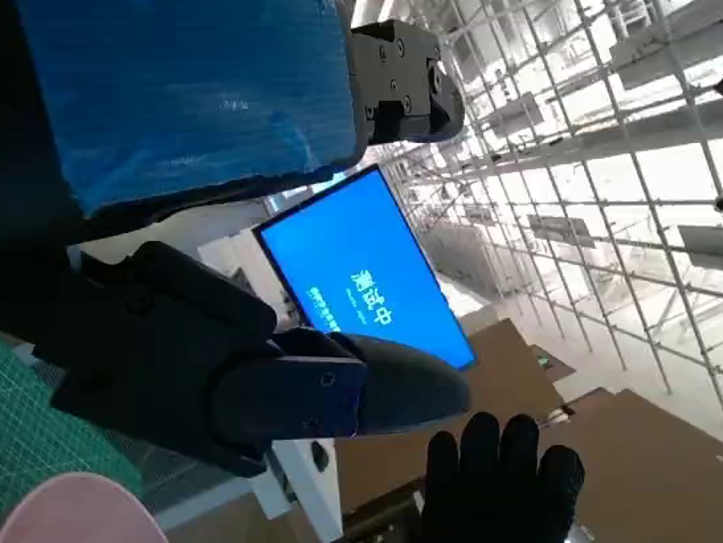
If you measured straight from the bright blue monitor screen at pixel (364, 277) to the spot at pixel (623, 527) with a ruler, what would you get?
Just about 206.4 centimetres.
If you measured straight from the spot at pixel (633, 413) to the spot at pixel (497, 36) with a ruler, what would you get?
Just about 284.7 centimetres.
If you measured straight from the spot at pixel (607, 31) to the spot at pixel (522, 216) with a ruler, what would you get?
Just about 214.5 centimetres.
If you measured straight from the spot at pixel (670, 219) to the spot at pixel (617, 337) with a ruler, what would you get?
Just about 129.3 centimetres.
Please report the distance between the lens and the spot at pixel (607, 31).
294.2 centimetres, roughly.
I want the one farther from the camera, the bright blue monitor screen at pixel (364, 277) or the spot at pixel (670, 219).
the spot at pixel (670, 219)
